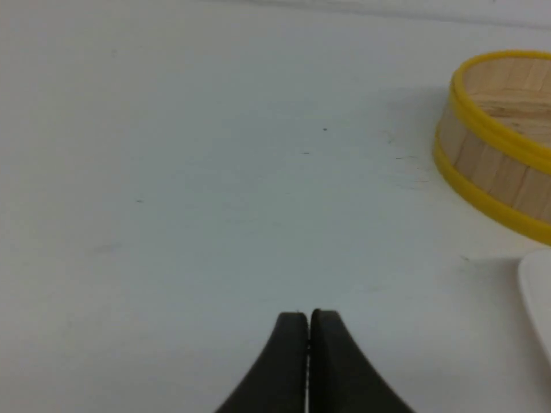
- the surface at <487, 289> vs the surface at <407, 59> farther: the surface at <407, 59>
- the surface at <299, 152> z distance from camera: 44 centimeters
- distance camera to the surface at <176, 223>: 35 centimeters
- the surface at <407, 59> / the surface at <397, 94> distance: 11 centimeters
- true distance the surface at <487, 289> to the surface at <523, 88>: 28 centimeters
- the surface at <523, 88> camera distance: 51 centimeters
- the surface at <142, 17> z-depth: 65 centimeters
